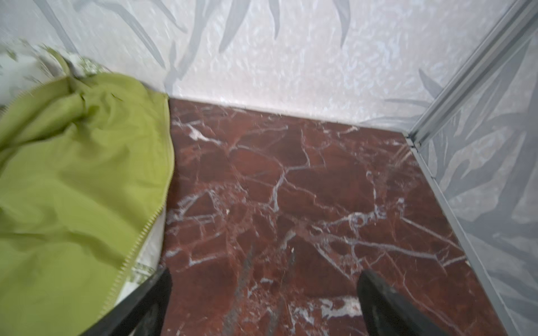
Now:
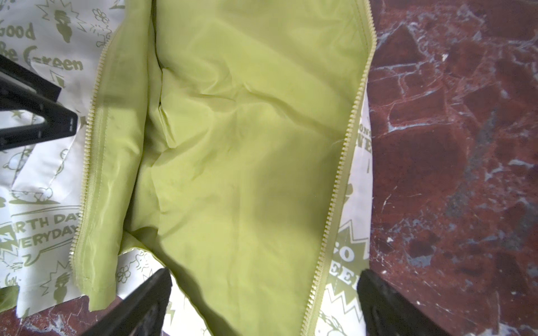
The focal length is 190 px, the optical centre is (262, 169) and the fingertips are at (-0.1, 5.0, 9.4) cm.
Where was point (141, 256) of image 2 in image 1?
out of view
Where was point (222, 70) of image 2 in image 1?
[43, 214]
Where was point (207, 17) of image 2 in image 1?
[43, 178]
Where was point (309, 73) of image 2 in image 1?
[122, 219]
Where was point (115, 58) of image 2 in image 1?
out of view
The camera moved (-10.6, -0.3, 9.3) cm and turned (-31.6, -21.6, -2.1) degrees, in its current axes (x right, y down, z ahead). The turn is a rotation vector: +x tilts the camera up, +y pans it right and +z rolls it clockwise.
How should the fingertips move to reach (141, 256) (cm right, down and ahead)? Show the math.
In image 1: out of view, so can't triangulate
Depth by eye ≈ 18.3 cm
Right of the camera ≈ -11.6 cm
Down from the camera ≈ 7.9 cm
From the fingertips = (right, down, depth) - fingertips = (-11.6, 7.9, 18.3) - (-0.1, 5.0, 9.4) = (-11.5, 2.9, 8.9) cm
Would the fingertips close on that exact spot? no
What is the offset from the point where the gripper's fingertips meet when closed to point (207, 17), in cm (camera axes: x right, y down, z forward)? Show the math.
In image 1: (43, 178)
Lens distortion: small, but non-square pixels can throw off triangulation
Depth by eye ≈ 18.0 cm
Right of the camera ≈ -5.2 cm
Down from the camera ≈ -13.5 cm
From the fingertips = (right, down, depth) - fingertips = (-5.2, -13.5, 18.0) - (-0.1, 5.0, 9.4) = (-5.1, -18.5, 8.6) cm
Would the fingertips close on that exact spot? no
